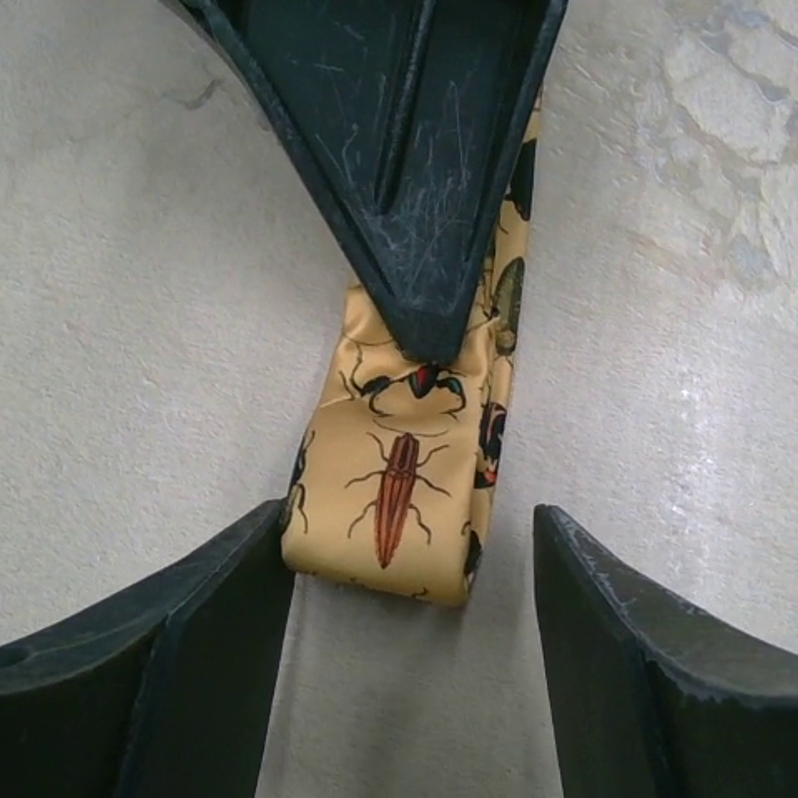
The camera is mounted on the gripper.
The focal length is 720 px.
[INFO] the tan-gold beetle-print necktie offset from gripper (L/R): Left 4 mm
